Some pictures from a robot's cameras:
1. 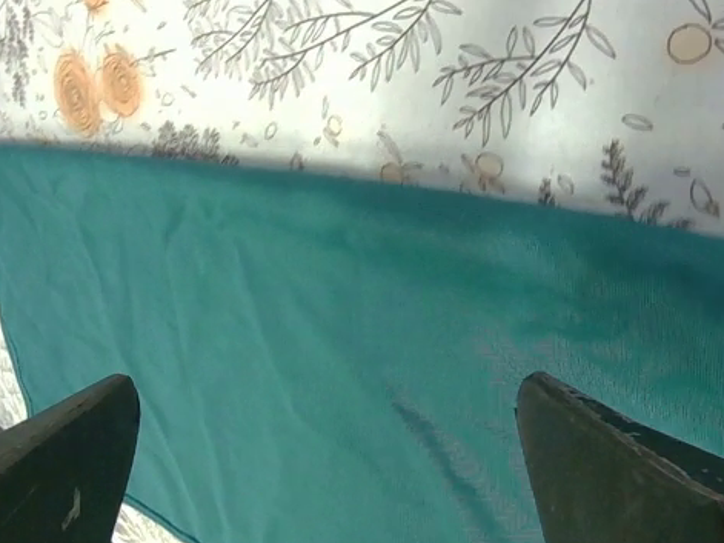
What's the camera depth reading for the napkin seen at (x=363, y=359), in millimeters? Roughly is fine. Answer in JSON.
{"result_mm": 239}
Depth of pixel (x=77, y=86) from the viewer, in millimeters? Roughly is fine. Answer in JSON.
{"result_mm": 308}
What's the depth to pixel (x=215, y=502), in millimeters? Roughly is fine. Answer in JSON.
{"result_mm": 345}
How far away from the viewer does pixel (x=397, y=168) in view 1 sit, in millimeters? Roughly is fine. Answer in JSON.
{"result_mm": 205}
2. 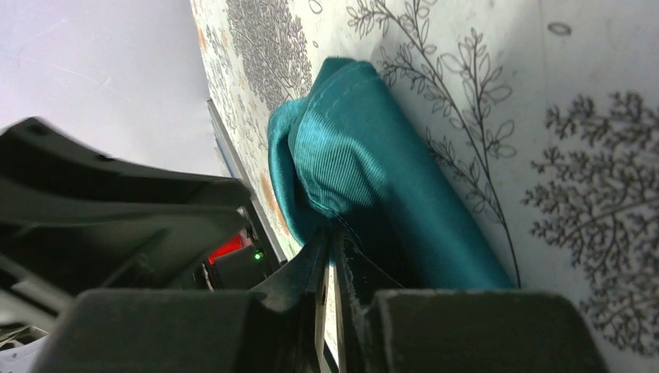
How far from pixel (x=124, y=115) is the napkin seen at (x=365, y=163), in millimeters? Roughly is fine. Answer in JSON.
{"result_mm": 546}
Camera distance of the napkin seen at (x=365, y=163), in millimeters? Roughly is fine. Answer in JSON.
{"result_mm": 96}
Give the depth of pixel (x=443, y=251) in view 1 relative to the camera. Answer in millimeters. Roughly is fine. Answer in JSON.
{"result_mm": 201}
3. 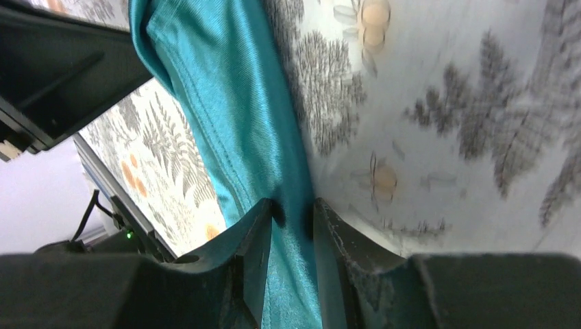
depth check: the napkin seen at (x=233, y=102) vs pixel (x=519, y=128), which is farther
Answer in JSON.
{"result": "napkin seen at (x=233, y=102)"}
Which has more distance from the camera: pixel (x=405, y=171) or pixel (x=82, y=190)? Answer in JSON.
{"result": "pixel (x=82, y=190)"}
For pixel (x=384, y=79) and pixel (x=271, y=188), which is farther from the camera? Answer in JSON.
{"result": "pixel (x=271, y=188)"}
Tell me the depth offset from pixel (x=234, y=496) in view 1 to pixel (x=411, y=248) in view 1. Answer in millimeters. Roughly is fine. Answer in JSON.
{"result_mm": -121}
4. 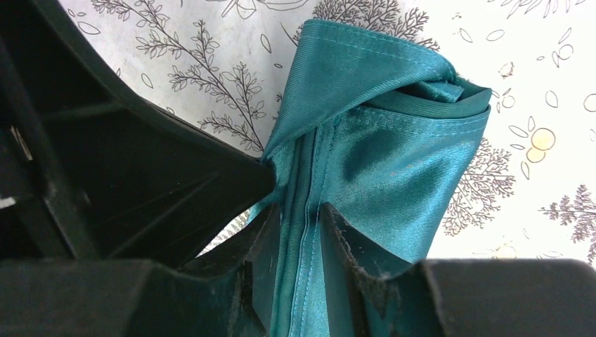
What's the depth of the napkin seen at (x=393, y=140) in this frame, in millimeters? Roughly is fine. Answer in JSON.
{"result_mm": 129}
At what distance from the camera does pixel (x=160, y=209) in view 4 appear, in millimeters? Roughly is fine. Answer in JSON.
{"result_mm": 98}
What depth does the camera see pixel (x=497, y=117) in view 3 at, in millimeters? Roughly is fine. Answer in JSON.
{"result_mm": 85}
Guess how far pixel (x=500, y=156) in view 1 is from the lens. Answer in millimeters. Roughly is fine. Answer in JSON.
{"result_mm": 182}
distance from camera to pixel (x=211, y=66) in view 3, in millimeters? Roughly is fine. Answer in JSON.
{"result_mm": 149}
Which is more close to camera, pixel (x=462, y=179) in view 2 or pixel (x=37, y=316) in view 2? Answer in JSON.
{"result": "pixel (x=462, y=179) in view 2"}
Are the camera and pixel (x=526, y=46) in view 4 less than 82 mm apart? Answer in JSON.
{"result": false}
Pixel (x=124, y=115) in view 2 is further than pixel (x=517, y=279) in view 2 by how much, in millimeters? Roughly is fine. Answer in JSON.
{"result_mm": 438}
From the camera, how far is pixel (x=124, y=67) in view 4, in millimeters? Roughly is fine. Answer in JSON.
{"result_mm": 148}
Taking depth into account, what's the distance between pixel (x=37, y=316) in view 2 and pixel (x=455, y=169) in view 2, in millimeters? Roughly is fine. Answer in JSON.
{"result_mm": 189}
